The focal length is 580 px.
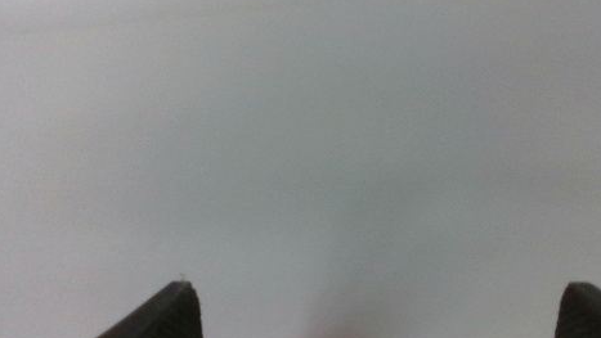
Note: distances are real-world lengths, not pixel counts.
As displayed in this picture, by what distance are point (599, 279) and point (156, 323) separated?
0.39 metres

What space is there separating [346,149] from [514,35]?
170 mm

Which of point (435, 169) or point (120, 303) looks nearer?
point (435, 169)

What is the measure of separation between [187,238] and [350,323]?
0.17 m

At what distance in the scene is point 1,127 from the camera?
636mm

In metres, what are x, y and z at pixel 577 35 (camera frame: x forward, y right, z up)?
(0.464, 0.225, 0.109)

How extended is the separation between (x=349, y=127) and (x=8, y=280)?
0.36 metres

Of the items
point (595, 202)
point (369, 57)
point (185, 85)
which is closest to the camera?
point (595, 202)

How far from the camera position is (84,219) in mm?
567

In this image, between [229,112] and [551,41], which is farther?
[229,112]

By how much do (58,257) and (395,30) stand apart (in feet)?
1.24

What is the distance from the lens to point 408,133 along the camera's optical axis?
1.601ft

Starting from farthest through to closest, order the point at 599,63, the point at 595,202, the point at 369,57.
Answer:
1. the point at 369,57
2. the point at 599,63
3. the point at 595,202

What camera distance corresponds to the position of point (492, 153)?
0.46 metres

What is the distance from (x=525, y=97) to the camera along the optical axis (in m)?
0.46

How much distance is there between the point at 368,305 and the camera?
453 mm

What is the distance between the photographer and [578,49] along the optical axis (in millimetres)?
461

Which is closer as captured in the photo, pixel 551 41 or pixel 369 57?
pixel 551 41

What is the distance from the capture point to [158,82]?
1.932 feet

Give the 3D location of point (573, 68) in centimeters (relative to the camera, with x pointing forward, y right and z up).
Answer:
(45.8, 21.9, 8.1)

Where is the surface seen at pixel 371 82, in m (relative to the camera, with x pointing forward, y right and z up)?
(0.514, 0.063, 0.076)

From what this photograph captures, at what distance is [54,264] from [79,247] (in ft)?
0.09

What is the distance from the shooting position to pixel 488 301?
425 millimetres
